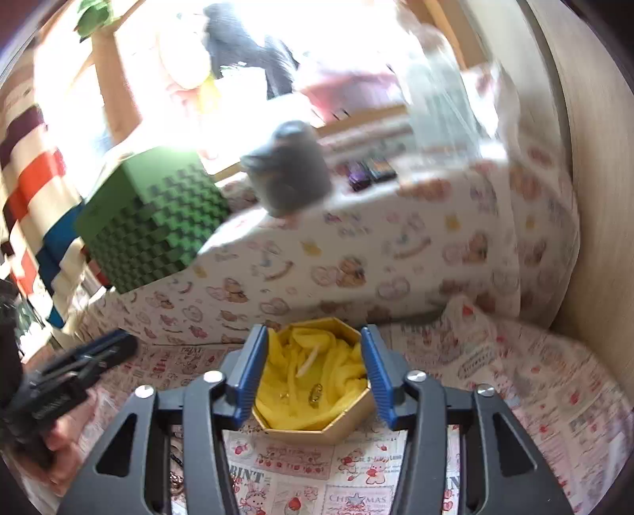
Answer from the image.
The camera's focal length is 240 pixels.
Looking at this photo, is the gold octagonal box at (344, 429) farther from the camera than the bear-print cloth at (356, 269)? Return a boolean.
false
Looking at this photo, is the point at (252, 281) farther from the camera than the point at (308, 413)? Return a boolean.
true
Looking at this photo, is the point at (212, 384) farther from the camera than the point at (191, 101)? Return a boolean.
false
Looking at this photo, is the point at (412, 270) farther from the camera than the point at (333, 155)? Return a boolean.
false
Need depth of the point at (351, 315) from the camera. No need to be exact. Reply in plain English.
Seen from the camera, the point at (351, 315) lies at a depth of 26 cm.
What distance is there between the gold octagonal box at (344, 429) and the point at (333, 155)? No need to be exact. Reply in plain English.
The distance from the gold octagonal box at (344, 429) to the point at (333, 155) is 29 cm.
Checking: how far is the point at (351, 315) from the bear-print cloth at (356, 269)? No need to be exact. Reply in plain English.
distance from the point at (351, 315) to the bear-print cloth at (356, 269) is roughly 6 cm
The point at (191, 101) from the point at (212, 384), distance? No need to be exact. Reply in plain English.
The direct distance between the point at (191, 101) and the point at (212, 384) works out to 74 cm.
